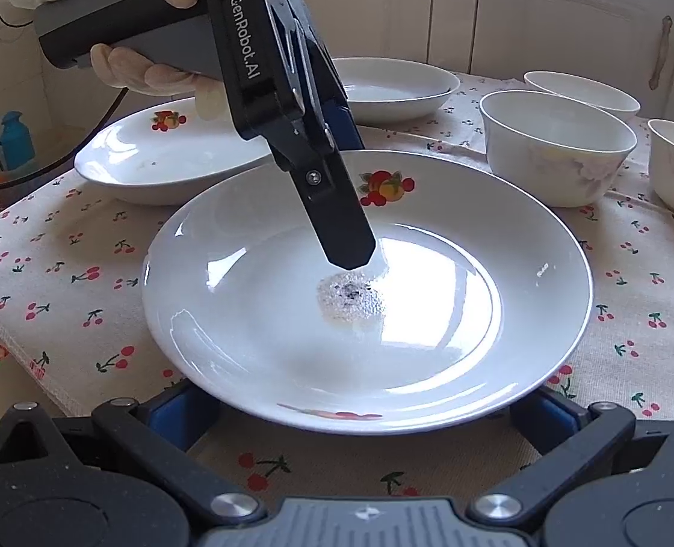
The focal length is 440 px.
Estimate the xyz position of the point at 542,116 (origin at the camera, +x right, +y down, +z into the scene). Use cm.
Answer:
(15.4, -12.0, 29.9)

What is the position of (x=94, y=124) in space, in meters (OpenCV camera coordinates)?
(-0.915, -0.550, 1.436)

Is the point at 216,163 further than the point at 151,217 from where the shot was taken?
Yes

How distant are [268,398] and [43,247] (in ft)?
0.681

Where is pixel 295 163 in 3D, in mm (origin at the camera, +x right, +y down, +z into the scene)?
(-14, -36, 145)

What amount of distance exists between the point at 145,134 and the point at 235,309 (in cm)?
25.5

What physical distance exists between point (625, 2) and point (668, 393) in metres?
0.744

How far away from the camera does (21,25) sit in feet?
4.045

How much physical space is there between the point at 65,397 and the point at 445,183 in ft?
0.653

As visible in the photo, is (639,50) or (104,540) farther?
(639,50)

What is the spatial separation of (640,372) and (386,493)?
0.121 m

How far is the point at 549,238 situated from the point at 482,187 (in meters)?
0.047

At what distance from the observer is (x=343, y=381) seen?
0.146m

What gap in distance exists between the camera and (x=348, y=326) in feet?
0.544

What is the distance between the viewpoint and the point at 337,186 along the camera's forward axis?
152 millimetres

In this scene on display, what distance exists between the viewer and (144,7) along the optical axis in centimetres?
17.1

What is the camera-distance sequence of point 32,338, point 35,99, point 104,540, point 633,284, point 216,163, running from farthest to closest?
1. point 35,99
2. point 216,163
3. point 633,284
4. point 32,338
5. point 104,540

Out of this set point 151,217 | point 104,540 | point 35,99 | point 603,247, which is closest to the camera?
point 104,540

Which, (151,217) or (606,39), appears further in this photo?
(606,39)

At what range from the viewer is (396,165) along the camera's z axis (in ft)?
0.735

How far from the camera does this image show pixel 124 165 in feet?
1.040

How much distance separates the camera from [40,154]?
1396 mm

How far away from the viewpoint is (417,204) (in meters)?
0.218
